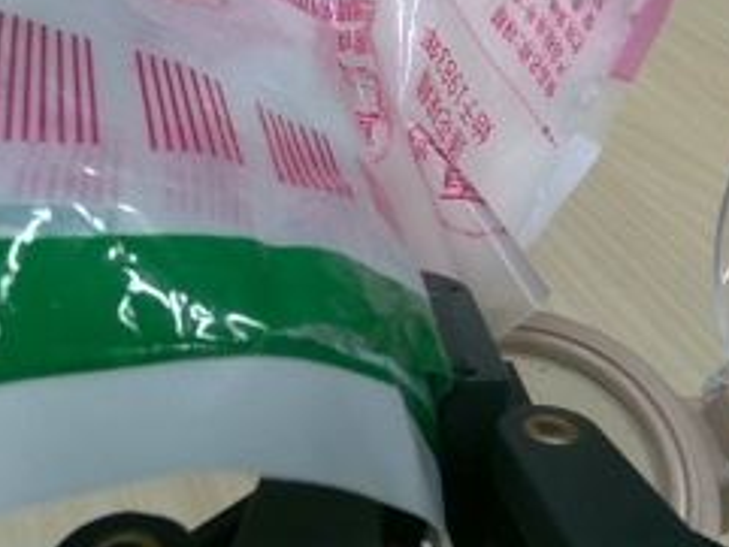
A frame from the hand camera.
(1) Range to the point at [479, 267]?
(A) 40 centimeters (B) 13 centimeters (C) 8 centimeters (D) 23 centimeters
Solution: B
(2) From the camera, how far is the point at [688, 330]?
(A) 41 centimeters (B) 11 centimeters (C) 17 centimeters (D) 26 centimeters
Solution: D
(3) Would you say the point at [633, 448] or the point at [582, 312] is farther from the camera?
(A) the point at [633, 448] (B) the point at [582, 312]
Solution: B
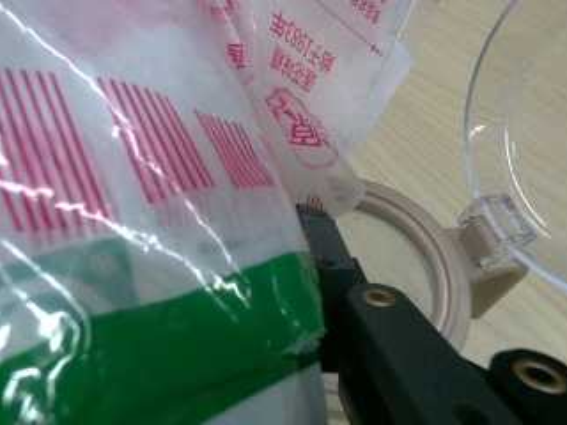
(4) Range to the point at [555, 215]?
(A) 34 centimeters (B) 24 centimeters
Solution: B
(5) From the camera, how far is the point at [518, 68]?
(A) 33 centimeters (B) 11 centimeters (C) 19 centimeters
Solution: B
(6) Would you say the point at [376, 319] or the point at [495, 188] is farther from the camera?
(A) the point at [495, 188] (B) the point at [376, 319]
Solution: A
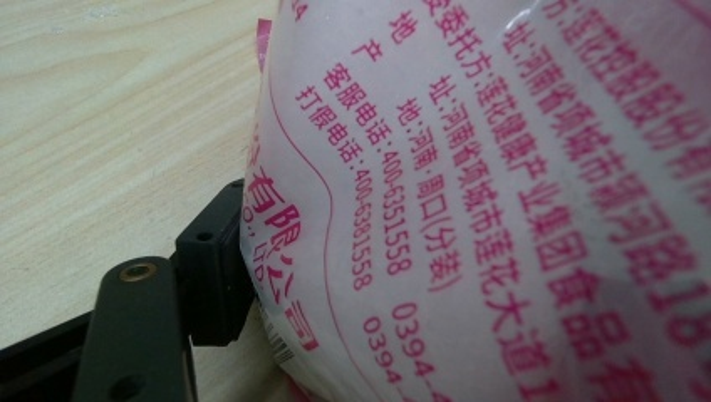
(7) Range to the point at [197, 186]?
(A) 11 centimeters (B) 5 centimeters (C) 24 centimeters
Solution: A
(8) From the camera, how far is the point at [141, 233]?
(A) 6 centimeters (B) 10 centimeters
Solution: B
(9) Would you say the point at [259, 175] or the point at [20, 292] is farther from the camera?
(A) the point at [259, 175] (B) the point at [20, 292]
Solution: B
